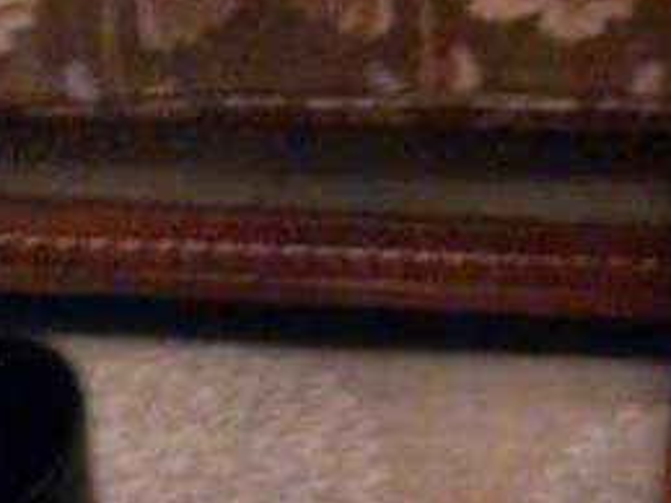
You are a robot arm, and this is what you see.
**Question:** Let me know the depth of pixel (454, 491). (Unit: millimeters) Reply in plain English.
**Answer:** Pixel (454, 491) has a depth from the camera of 865 mm.

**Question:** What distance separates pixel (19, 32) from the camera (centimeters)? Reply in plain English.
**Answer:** Pixel (19, 32) appears at a camera distance of 89.6 cm.

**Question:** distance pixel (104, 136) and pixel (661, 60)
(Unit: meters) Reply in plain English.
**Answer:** The distance separating pixel (104, 136) and pixel (661, 60) is roughly 0.613 m.

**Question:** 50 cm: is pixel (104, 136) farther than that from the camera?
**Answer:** yes

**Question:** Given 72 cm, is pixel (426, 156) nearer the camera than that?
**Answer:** no

